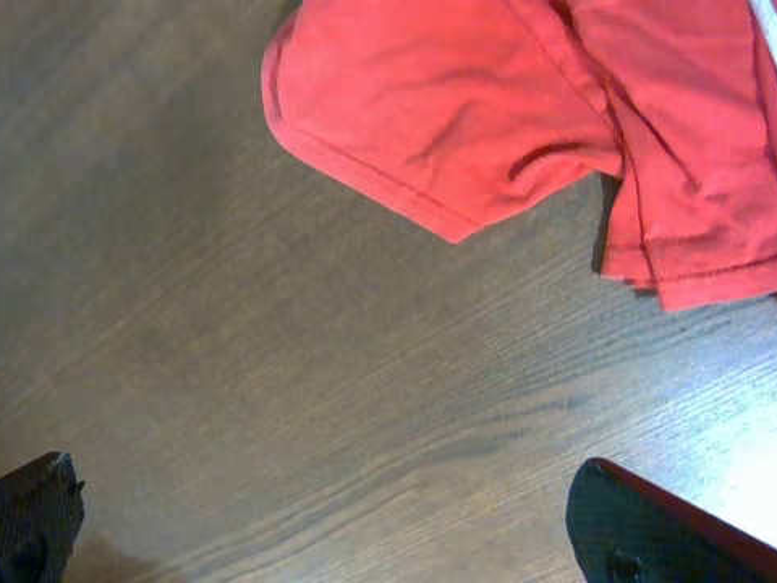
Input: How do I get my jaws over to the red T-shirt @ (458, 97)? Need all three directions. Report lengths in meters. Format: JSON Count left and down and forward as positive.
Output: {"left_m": -0.069, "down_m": -0.049, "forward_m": 0.218}
